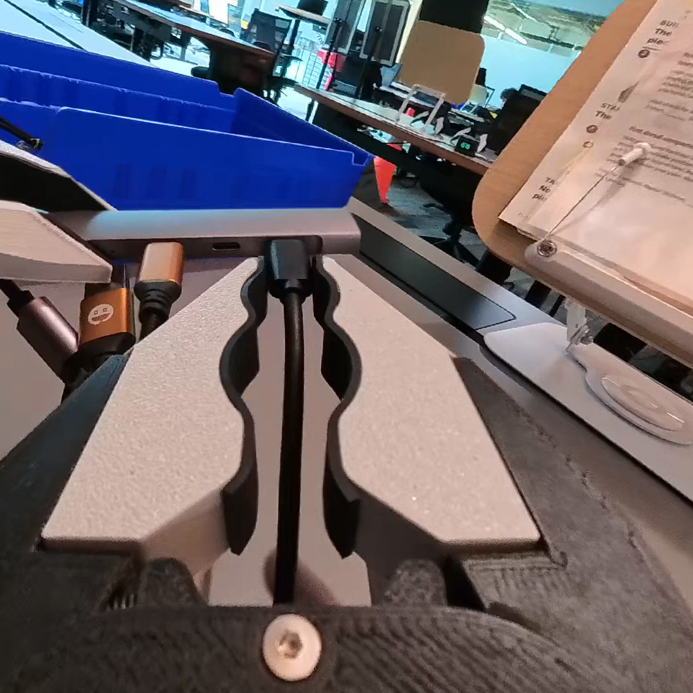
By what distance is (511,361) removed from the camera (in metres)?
0.421

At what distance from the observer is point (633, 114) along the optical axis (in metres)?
0.344

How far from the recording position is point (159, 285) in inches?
4.97

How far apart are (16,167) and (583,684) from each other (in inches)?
6.61

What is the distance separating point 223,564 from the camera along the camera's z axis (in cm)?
18.5

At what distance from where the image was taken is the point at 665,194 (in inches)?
12.81

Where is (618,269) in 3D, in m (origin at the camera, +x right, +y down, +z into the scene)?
(0.161, -0.051, 0.318)

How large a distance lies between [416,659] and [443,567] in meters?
0.015

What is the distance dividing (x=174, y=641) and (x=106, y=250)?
0.116 meters

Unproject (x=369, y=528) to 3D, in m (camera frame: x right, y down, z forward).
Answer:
(0.002, 0.025, 0.074)

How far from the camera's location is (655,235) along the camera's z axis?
1.044ft

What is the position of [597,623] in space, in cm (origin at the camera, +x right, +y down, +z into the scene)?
(2.7, 3.0, 6.2)

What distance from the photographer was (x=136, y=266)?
14.0 centimetres

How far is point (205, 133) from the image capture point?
296 mm

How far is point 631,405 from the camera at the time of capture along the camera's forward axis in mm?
417
